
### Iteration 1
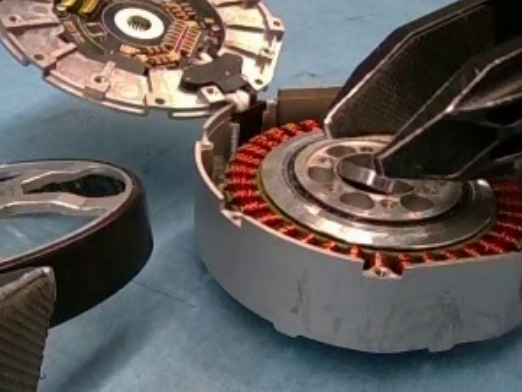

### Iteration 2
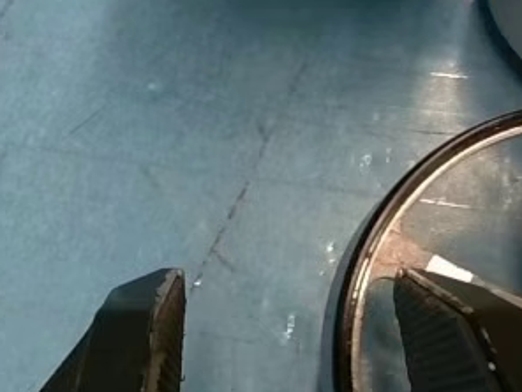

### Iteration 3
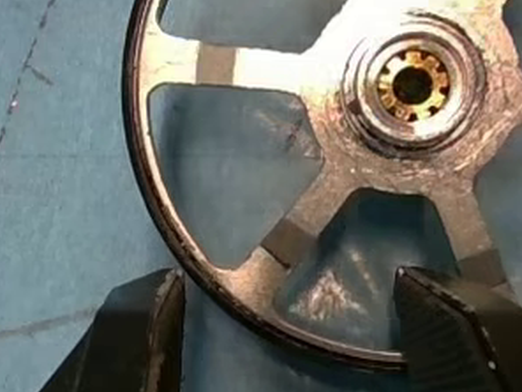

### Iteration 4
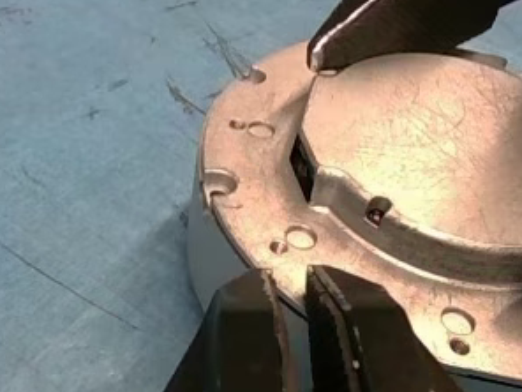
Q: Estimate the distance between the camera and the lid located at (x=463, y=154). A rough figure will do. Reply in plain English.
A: Close to 12 centimetres.
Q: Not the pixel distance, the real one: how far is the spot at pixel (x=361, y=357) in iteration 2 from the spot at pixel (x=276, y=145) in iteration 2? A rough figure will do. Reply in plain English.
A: I'd say 5 centimetres.
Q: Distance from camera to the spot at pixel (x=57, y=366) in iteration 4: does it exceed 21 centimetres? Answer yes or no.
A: no
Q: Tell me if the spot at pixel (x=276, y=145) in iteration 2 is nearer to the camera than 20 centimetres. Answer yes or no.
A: yes
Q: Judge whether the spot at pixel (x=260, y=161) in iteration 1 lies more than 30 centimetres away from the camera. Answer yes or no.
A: no
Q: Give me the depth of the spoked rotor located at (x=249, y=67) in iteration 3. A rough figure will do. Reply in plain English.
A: Estimated at 11 centimetres.
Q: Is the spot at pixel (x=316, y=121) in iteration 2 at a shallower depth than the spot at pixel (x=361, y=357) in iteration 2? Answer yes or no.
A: no
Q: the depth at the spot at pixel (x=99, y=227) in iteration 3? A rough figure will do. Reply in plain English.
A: Roughly 13 centimetres.
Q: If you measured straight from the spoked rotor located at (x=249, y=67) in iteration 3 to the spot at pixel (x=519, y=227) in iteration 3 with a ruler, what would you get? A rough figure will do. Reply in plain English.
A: That's roughly 5 centimetres.
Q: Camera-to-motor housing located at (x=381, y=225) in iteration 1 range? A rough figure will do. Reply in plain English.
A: The camera is 16 centimetres from the motor housing located at (x=381, y=225) in iteration 1.
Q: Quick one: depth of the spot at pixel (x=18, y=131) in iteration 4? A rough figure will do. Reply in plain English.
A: 17 centimetres, roughly.
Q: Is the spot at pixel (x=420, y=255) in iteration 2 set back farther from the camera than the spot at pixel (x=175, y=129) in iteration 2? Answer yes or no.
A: no
